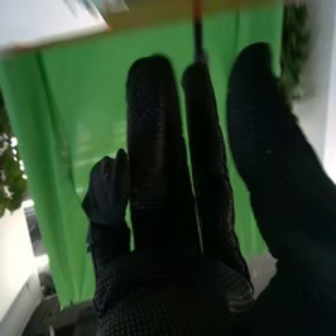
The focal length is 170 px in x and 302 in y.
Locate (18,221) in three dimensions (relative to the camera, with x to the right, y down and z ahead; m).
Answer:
(-2.418, 0.492, 2.692)

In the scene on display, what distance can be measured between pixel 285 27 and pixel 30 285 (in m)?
4.45

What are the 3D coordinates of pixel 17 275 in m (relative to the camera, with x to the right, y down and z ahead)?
(-2.424, 0.972, 2.676)

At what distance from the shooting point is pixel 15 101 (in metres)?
1.05

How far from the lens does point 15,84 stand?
1.04m

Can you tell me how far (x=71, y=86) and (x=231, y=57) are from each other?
1.13 metres

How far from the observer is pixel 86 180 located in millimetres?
1260

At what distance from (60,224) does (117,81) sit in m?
0.76

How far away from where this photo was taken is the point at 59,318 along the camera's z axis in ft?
8.20

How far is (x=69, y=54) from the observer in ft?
3.62

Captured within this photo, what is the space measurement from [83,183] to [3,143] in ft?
6.23

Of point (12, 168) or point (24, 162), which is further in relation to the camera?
point (12, 168)

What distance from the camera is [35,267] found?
2930mm

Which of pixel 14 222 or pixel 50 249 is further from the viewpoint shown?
pixel 14 222

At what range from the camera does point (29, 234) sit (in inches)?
111.61

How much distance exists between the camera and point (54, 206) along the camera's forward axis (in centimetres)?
126.4

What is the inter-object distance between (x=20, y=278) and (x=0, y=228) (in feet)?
1.91

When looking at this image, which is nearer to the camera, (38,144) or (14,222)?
(38,144)

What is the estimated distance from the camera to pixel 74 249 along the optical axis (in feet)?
4.43

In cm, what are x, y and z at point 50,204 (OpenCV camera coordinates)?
(-88.4, 15.8, 124.4)

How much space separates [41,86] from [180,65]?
0.95m
